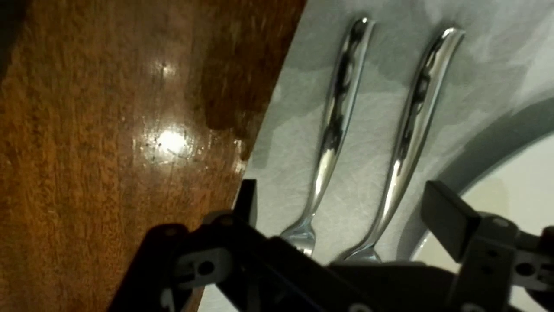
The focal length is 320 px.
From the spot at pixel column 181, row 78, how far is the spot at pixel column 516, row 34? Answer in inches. 6.7 inches
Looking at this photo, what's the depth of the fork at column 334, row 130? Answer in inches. 6.8 inches
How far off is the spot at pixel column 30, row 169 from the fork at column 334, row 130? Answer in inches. 6.3 inches
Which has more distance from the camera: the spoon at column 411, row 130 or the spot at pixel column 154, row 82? The spoon at column 411, row 130
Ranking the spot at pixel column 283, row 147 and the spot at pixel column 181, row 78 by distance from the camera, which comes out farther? The spot at pixel column 283, row 147
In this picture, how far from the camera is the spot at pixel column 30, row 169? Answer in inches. 6.4 inches
